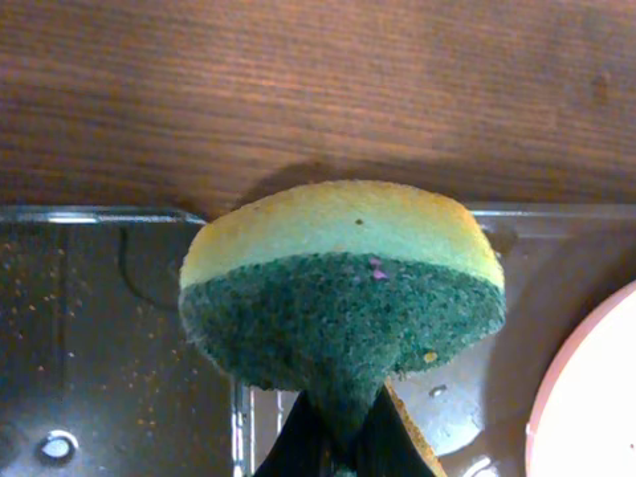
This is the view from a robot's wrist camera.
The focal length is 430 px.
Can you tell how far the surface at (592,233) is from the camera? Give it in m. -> 0.189m
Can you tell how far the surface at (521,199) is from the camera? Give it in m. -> 0.186m
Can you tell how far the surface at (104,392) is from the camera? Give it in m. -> 0.186m
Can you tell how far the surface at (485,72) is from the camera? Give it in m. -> 0.179m
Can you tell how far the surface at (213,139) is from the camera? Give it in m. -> 0.177m
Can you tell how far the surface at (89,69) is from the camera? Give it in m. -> 0.171m
